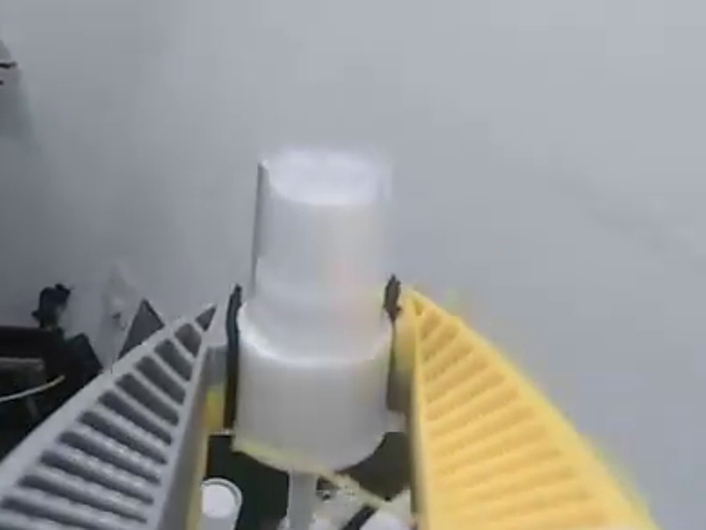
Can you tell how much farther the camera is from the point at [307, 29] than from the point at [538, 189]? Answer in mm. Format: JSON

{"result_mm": 172}

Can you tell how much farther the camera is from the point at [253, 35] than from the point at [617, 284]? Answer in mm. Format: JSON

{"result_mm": 264}

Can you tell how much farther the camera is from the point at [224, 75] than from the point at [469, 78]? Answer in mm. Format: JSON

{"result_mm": 213}

